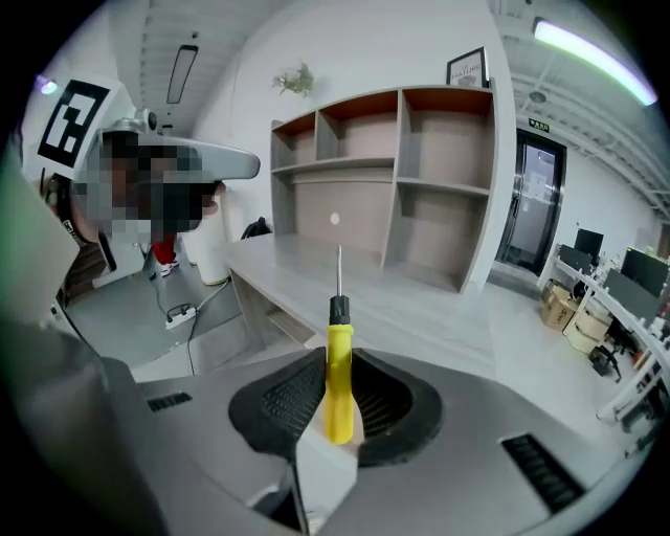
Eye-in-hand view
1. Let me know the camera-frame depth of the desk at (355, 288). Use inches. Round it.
Approximately 16 in.
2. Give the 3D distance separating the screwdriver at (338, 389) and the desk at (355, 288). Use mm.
That's roughly 308 mm.
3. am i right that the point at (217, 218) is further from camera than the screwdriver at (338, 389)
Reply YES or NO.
YES
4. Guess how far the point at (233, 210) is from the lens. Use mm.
It's 1380 mm away.
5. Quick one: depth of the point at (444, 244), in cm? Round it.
Estimated at 49 cm.
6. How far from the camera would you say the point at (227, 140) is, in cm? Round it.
About 112 cm from the camera.
